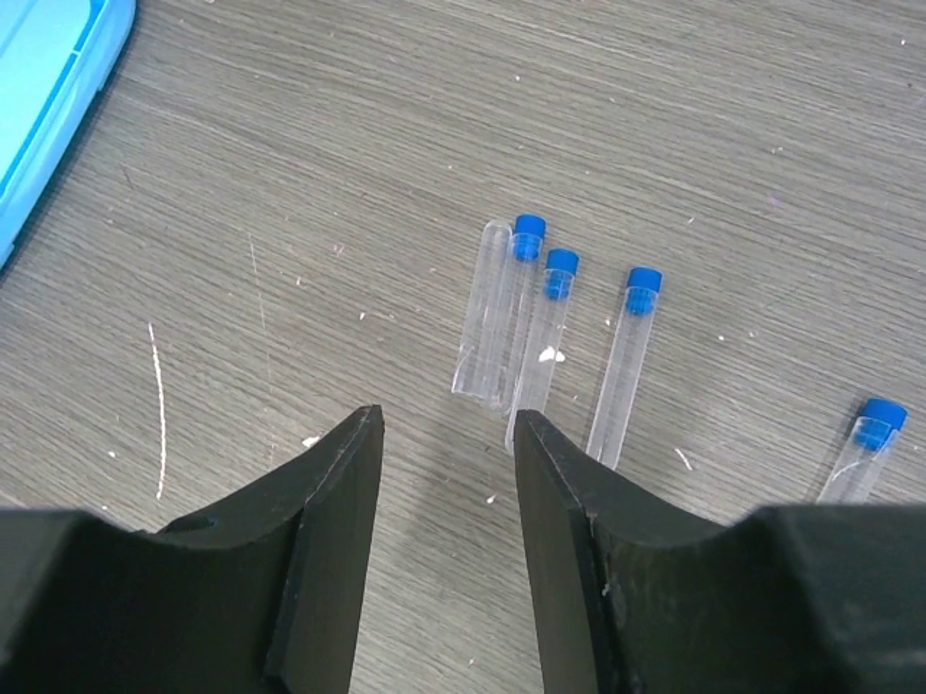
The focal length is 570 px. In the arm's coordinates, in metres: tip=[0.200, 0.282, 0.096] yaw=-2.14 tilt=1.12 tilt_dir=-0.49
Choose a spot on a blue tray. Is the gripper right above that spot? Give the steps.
Blue tray: at (60, 44)
Where the gripper would land: (480, 446)
Gap right in the image ≈ -0.212 m
Gap up in the image ≈ 0.204 m
Image right, in the arm's axes = (cos(yaw), sin(yaw)) = (cos(-2.14), sin(-2.14)) = (-0.539, -0.842)
Image up, in the arm's axes = (-sin(yaw), cos(yaw)) = (0.842, -0.539)
Move = gap right · image right + gap up · image up = -0.212 · (-0.539, -0.842) + 0.204 · (0.842, -0.539) = (0.286, 0.069) m
Goal = tip + move = (0.200, 0.282) + (0.286, 0.069) = (0.486, 0.351) m
Distance to move = √(0.286² + 0.069²) = 0.294 m
Lined up (within 0.02 m)? 0.294 ≥ 0.02, so no
